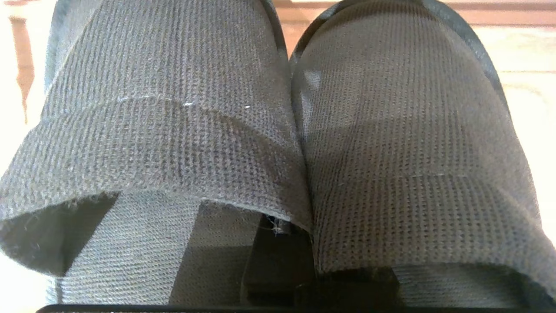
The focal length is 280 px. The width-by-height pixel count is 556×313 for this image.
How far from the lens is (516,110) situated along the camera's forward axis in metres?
0.338

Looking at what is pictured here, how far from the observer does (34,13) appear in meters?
0.321

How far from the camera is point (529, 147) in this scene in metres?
0.347

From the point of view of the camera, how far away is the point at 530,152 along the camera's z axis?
0.348 m
